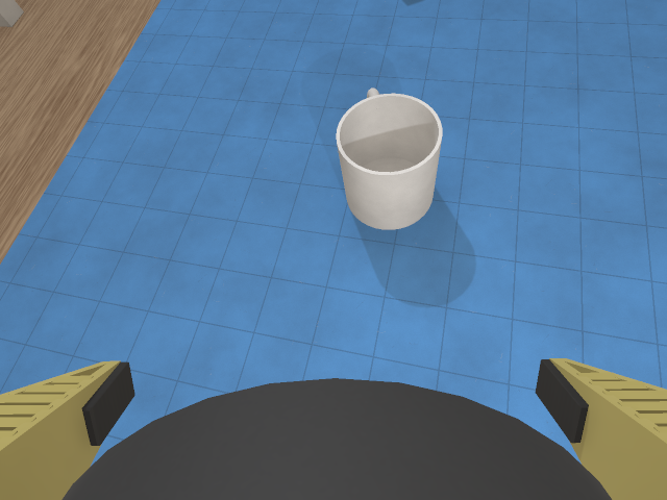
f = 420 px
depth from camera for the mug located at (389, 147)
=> About 0.43 meters.
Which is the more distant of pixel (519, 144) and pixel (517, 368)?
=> Pixel (519, 144).
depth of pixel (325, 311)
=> About 0.38 meters.
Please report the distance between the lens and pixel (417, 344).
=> About 0.36 meters.
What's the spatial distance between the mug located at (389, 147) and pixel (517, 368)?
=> About 0.24 meters.
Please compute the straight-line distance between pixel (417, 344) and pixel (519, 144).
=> About 0.24 meters.
